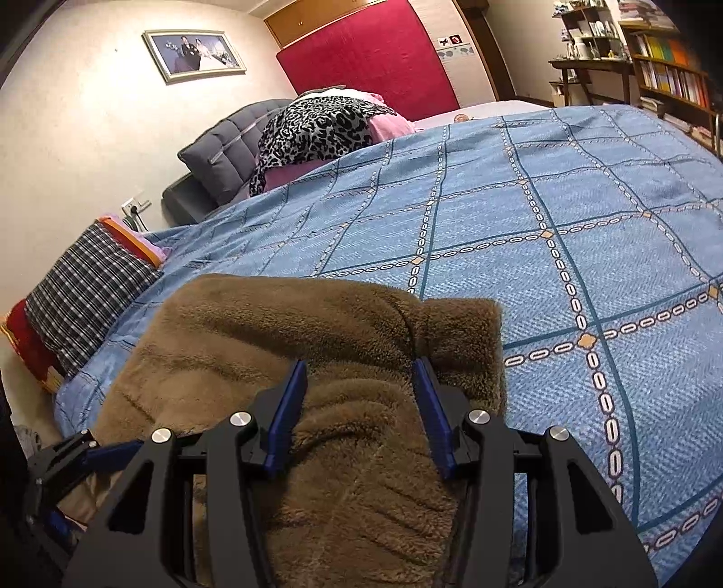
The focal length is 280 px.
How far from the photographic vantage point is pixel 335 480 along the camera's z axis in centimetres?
8.2

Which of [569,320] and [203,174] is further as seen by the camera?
[203,174]

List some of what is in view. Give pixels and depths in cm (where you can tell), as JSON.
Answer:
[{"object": "leopard-print cloth", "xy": [316, 126], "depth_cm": 93.7}, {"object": "grey headboard", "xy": [216, 149], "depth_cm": 123.9}, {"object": "pants", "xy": [316, 325], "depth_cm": 13.5}, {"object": "plaid pillow", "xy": [86, 289]}]

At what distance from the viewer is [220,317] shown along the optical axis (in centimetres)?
16.1

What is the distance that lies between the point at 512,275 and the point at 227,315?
0.676 feet

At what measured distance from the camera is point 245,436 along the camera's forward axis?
0.222 ft

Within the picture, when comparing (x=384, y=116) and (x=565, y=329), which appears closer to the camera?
(x=565, y=329)

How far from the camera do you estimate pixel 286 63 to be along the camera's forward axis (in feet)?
8.213

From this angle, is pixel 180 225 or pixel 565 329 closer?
pixel 565 329

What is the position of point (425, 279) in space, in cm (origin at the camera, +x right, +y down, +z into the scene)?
(5.9, -1.5, 23.7)

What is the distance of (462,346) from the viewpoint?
10.9 centimetres

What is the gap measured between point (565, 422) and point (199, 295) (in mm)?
244

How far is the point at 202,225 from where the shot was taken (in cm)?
81.7

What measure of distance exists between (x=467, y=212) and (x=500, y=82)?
5.862 m

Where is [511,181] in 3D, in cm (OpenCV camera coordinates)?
(20.2, -15.1, 30.2)

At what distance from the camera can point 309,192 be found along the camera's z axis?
0.611 meters

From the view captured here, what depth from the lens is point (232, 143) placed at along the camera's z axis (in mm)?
1373

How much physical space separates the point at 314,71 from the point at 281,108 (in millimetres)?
1245
